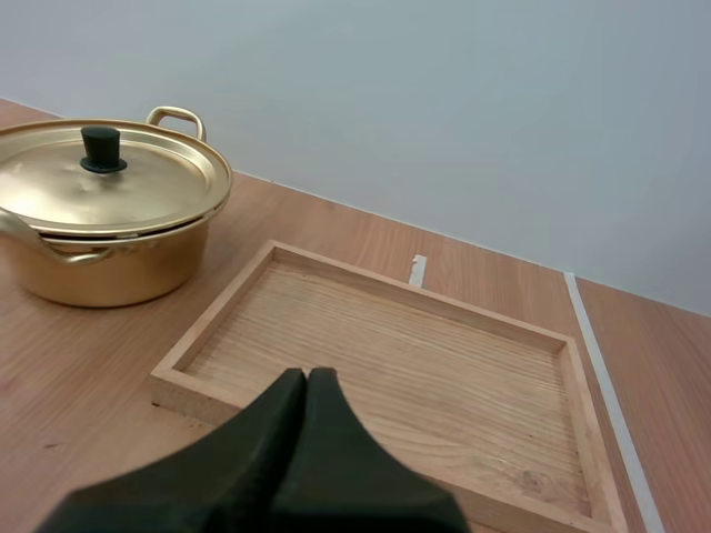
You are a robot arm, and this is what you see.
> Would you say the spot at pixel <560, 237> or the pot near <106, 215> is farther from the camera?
The spot at pixel <560, 237>
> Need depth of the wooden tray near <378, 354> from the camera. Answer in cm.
30.2 centimeters
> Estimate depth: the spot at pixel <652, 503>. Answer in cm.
26.1 centimeters
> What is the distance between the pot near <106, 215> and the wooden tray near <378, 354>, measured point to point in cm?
19.5 centimeters
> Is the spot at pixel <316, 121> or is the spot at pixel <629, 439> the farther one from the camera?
The spot at pixel <316, 121>
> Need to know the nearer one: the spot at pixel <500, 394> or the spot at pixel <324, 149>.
The spot at pixel <500, 394>
